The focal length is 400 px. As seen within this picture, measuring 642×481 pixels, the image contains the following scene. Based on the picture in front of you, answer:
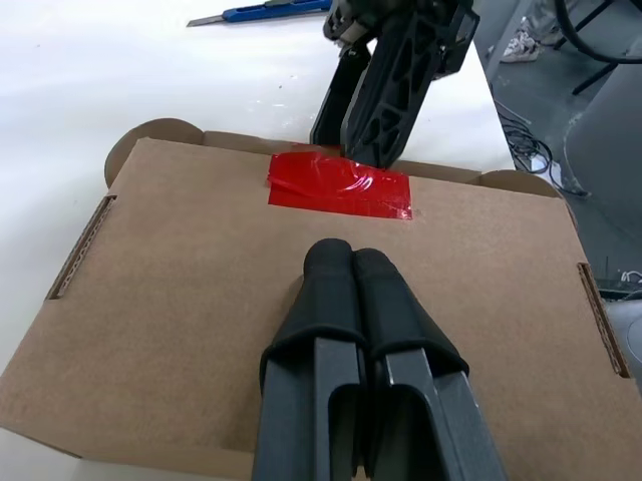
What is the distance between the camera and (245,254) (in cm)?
11.1

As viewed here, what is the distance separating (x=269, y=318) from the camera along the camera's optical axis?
3.85 inches

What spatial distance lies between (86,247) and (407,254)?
0.09 m

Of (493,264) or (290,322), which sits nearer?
(290,322)

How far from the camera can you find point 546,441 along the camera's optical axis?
88 millimetres

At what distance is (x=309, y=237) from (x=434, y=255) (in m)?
0.04

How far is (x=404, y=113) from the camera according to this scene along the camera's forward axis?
6.25 inches

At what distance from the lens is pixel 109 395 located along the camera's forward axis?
8.5 cm

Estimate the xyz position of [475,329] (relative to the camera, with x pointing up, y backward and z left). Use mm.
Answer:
(-23, -103, -41)

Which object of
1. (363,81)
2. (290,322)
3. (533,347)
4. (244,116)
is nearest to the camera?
(290,322)

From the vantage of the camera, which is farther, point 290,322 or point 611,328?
point 611,328

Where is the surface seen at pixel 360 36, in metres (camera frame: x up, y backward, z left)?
(0.094, -0.181, -0.019)

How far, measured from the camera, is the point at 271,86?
27.0cm

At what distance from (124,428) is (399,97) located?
0.14 m

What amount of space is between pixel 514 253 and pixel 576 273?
0.02 metres

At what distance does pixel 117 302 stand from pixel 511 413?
0.322ft

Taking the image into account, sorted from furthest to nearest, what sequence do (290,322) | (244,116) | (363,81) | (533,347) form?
(244,116) > (363,81) > (533,347) > (290,322)

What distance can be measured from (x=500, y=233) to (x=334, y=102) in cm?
11.8

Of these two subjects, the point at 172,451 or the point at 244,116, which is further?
the point at 244,116

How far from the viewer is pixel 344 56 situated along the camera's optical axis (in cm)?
19.5

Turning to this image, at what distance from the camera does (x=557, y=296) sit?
0.11 m

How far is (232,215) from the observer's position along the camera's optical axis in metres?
0.12

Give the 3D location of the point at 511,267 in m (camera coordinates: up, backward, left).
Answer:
(-0.008, -0.118, -0.058)
